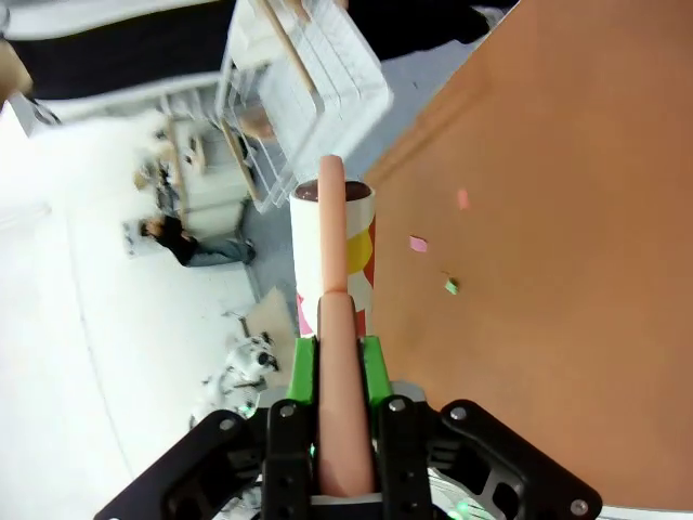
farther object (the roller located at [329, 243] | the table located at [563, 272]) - The table
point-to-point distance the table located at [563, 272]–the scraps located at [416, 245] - 11 inches
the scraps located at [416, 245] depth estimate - 25 inches
